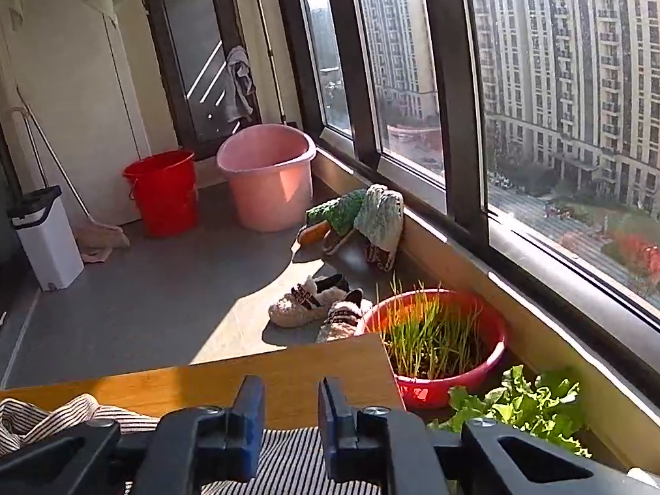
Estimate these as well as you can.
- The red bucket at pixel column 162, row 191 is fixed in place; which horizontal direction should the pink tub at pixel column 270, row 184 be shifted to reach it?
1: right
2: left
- 2
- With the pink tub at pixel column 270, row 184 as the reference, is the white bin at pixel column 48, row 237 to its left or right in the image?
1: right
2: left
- 2
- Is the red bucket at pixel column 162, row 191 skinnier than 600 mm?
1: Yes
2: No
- 1
